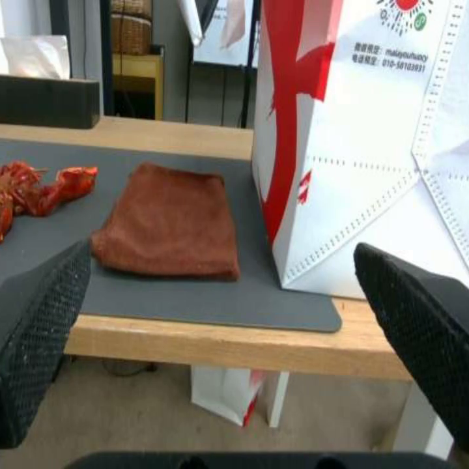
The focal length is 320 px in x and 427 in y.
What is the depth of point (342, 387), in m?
1.216
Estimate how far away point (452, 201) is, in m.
0.253
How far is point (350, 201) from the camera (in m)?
0.251
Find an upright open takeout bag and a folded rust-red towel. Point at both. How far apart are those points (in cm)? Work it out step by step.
Upright open takeout bag: pixel (395, 143), depth ≈ 23.9 cm
Folded rust-red towel: pixel (170, 221), depth ≈ 34.9 cm
Offset across the image ≈ 18.4 cm
Depth offset = 34.9 - 23.9 = 11.0 cm
Total distance = √(offset across the image² + depth offset²) = √(18.4² + 11.0²) = 21.4 cm
